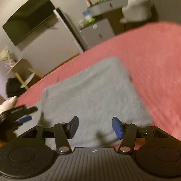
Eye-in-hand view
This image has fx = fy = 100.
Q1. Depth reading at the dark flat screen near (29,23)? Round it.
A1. 131 cm

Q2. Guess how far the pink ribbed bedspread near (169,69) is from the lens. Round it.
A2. 23 cm

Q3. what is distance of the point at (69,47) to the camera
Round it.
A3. 185 cm

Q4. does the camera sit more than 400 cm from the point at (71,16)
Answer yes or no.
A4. no

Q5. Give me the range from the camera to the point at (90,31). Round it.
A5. 131 cm

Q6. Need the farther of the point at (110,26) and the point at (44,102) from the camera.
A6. the point at (110,26)

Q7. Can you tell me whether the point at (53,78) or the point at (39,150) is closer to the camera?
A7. the point at (39,150)

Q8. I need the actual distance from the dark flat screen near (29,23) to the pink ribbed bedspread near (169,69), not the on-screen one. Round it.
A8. 205 cm

